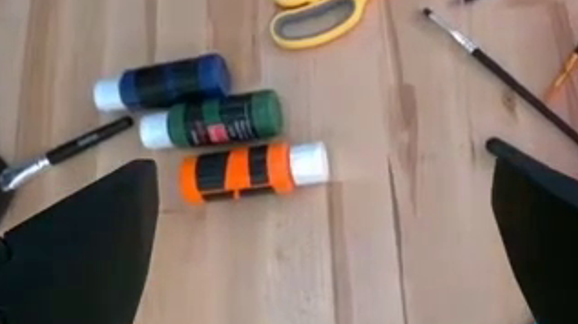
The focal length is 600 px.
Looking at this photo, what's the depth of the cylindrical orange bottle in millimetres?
393
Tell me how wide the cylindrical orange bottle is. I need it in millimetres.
30
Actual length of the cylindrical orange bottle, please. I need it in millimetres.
101
